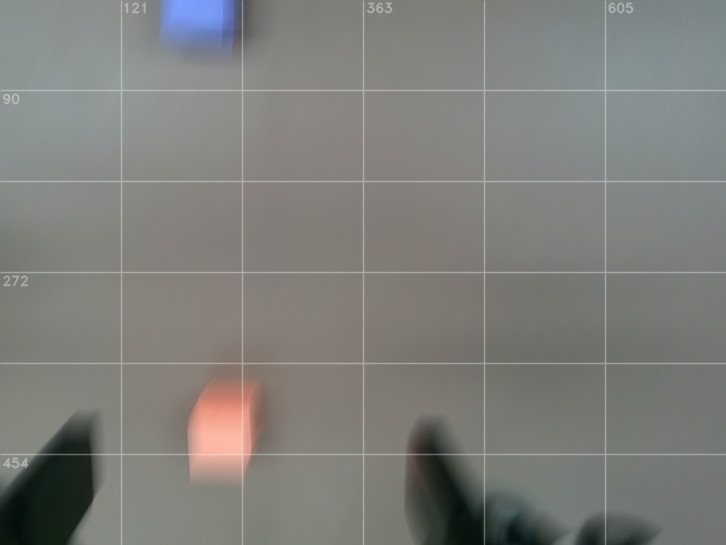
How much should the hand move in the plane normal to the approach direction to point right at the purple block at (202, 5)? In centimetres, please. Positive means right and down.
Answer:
[-7.0, -24.2]
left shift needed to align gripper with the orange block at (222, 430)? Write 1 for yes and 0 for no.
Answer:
1
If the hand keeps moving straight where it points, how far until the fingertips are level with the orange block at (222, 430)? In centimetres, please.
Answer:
39.9
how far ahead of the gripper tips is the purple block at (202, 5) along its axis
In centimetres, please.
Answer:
36.4
